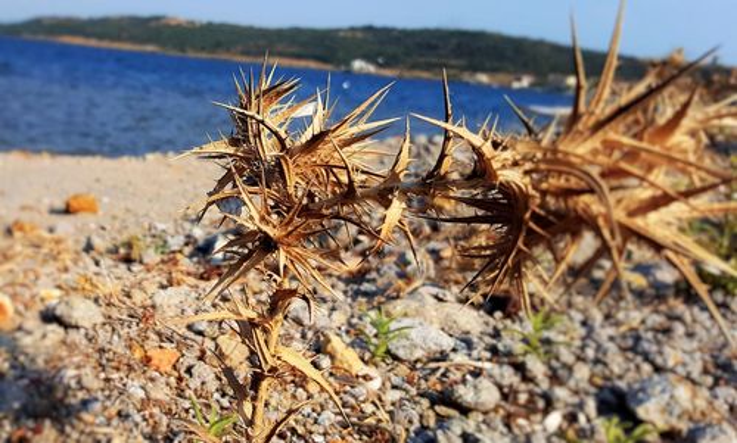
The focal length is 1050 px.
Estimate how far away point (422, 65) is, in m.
0.78
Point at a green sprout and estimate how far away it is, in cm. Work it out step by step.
Position in the image: (382, 333)
Edge pixels: (376, 359), (382, 309)
Span in the image = √((382 - 376)² + (359 - 309)²) = 50 px
Real span ≈ 4.2 cm
Depth = focal length · real span / span in the image = 1050 · 4.2 / 50 = 88.2 cm
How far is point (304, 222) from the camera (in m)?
0.64
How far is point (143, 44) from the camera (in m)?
0.88
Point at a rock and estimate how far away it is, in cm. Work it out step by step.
Position in the image: (441, 314)
Edge pixels: (386, 303), (491, 325)
Span in the image = √((491 - 386)² + (325 - 303)²) = 107 px
Real span ≈ 9.6 cm
Depth = focal length · real span / span in the image = 1050 · 9.6 / 107 = 94.2 cm
